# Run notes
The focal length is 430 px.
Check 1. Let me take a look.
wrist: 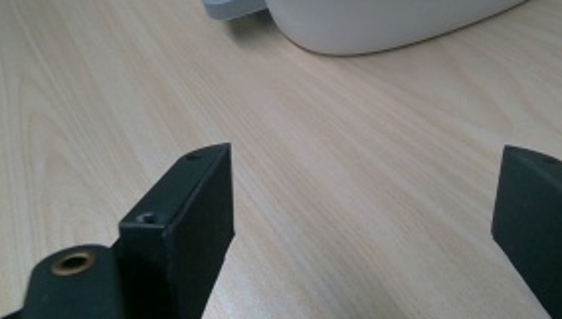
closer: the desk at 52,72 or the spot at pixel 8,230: spot at pixel 8,230
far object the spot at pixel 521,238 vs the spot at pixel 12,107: spot at pixel 12,107
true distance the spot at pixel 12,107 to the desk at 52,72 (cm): 3.0
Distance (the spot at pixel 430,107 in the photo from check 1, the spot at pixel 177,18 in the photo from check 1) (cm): 17.2
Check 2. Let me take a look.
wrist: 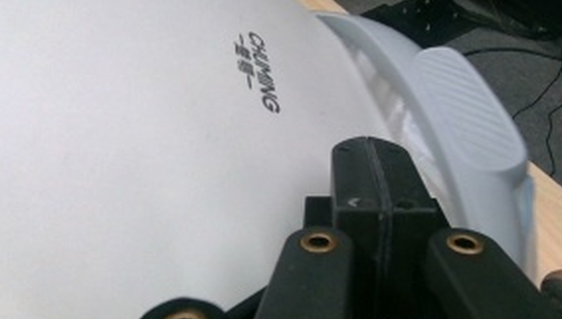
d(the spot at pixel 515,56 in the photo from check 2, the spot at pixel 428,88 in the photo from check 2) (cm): 160.6
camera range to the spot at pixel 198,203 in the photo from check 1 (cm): 8.0
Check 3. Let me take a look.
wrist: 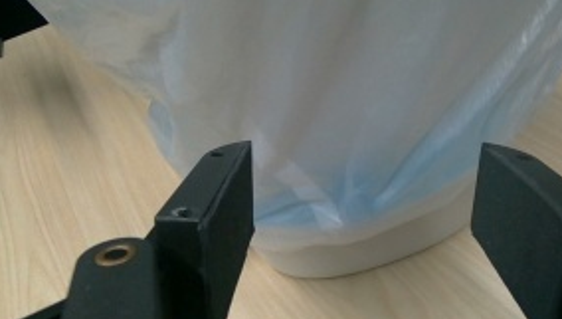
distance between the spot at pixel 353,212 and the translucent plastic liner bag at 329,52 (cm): 7.8
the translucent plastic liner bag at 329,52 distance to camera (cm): 13.7
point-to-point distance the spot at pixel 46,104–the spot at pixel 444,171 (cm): 42.5
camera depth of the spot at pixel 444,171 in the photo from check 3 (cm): 17.6
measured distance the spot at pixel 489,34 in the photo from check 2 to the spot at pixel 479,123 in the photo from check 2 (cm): 169.6
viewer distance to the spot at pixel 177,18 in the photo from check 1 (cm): 27.4
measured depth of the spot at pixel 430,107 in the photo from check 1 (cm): 18.5
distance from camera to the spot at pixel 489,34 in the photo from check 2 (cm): 159.8
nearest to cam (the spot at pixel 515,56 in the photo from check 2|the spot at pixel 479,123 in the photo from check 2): spot at pixel 479,123 in the photo from check 2
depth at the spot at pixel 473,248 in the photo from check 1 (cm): 14.6
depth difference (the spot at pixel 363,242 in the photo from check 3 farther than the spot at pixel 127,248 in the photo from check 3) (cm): 17.9
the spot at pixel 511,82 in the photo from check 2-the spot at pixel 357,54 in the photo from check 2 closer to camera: spot at pixel 357,54 in the photo from check 2
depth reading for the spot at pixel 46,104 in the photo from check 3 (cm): 46.1
